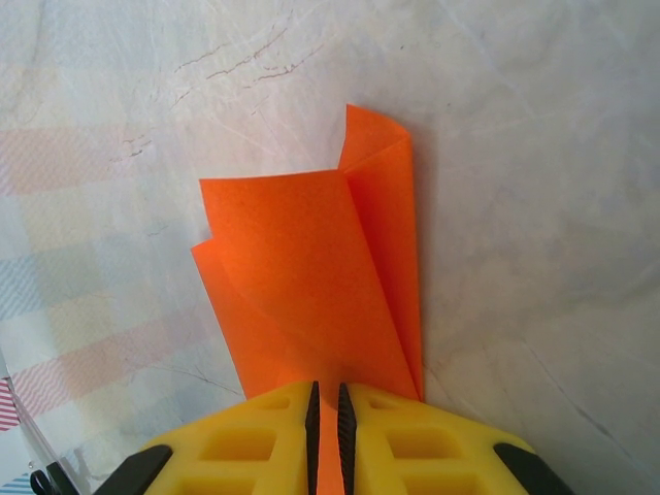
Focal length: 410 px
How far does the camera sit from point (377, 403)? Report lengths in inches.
3 in.

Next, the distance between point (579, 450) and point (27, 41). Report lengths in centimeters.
23 cm.

